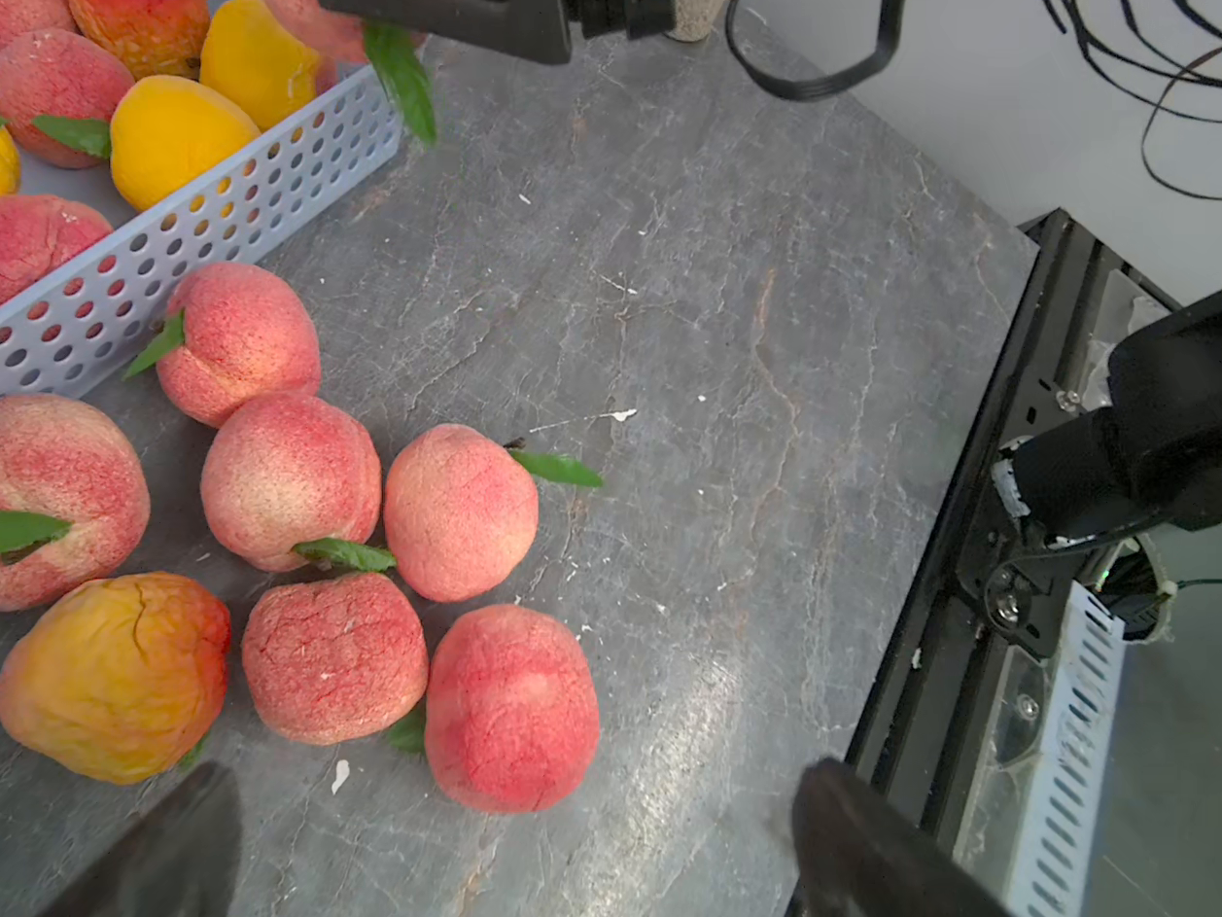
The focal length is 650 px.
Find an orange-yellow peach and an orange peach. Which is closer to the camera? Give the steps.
Orange-yellow peach: at (116, 674), depth ~ 21.1 cm
Orange peach: at (291, 468), depth ~ 24.3 cm
Comparison: 21.1 < 24.3
Closer to the camera: orange-yellow peach
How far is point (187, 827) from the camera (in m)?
0.08
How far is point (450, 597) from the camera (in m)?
0.28
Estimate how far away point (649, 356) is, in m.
0.40
